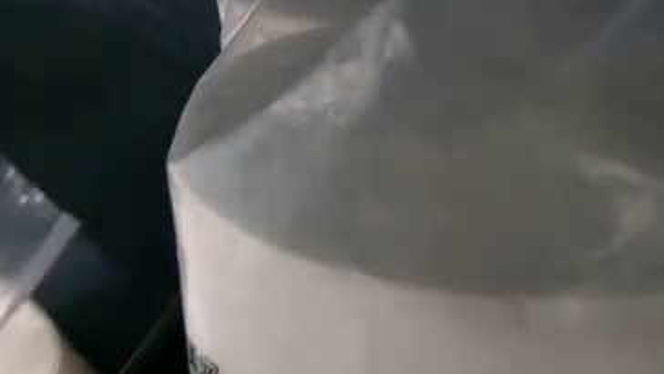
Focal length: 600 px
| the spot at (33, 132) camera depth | 490 millimetres |
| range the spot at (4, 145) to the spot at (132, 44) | 139 millimetres |
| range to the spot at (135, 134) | 481 millimetres |
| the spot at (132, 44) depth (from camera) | 556 millimetres |
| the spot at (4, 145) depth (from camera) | 483 millimetres |
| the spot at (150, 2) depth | 545 millimetres |
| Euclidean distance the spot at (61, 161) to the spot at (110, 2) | 189 millimetres |
